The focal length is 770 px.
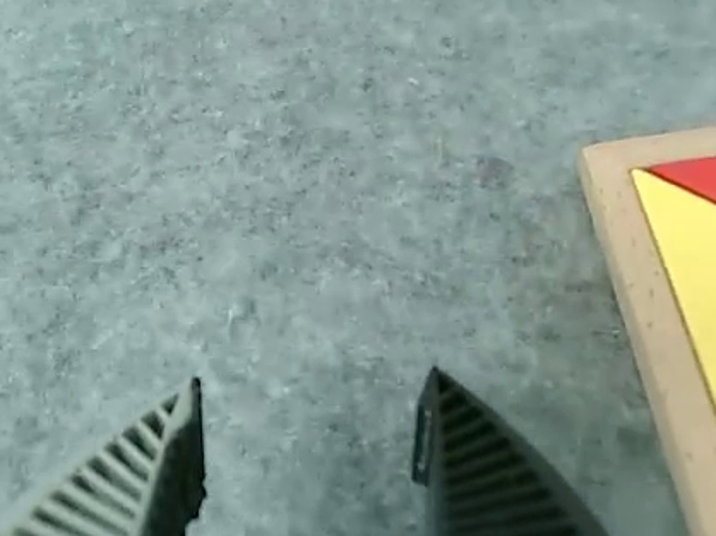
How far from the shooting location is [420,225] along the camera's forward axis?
189mm

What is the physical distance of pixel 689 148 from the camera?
0.614 feet

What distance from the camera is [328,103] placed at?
0.211 meters

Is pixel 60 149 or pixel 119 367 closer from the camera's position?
pixel 119 367

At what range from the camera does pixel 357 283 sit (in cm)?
18.1

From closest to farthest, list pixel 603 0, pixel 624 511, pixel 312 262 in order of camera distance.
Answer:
pixel 624 511 → pixel 312 262 → pixel 603 0

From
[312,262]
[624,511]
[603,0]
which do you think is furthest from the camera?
[603,0]

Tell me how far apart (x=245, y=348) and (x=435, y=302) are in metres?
0.044

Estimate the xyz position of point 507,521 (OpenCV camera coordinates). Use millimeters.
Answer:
(17, 30, 93)

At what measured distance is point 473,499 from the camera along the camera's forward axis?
0.317 feet

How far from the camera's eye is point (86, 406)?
0.172 meters

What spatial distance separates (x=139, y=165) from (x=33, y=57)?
6.2 centimetres

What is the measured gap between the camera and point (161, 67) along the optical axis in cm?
22.6

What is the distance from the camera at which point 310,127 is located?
208 millimetres

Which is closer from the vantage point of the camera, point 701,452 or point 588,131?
point 701,452

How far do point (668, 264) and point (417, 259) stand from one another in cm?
5.3

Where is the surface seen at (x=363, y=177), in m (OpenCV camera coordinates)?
(0.001, -0.023, 0.198)

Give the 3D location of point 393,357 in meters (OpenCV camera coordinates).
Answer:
(0.008, 0.020, 0.172)

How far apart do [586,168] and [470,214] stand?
2.9cm

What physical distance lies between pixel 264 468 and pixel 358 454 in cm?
2.0

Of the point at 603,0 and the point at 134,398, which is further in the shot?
the point at 603,0

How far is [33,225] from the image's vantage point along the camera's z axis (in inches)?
7.93

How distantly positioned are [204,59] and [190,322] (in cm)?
8.8
